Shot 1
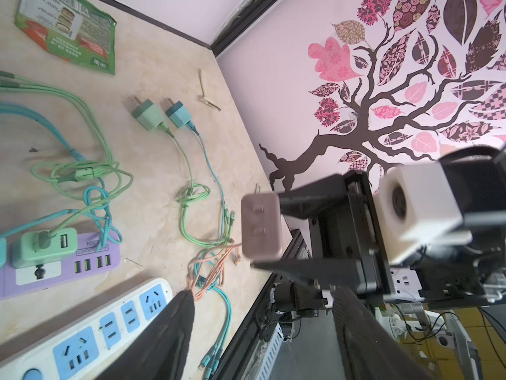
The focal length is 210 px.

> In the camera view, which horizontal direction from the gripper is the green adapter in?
Left.
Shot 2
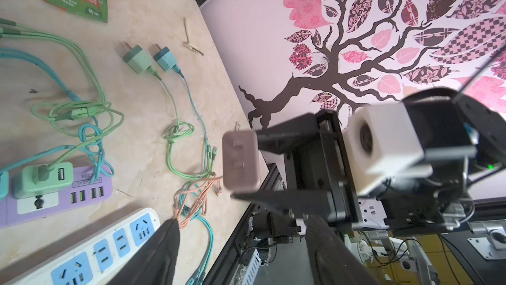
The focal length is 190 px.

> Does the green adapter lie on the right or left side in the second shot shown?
Left.
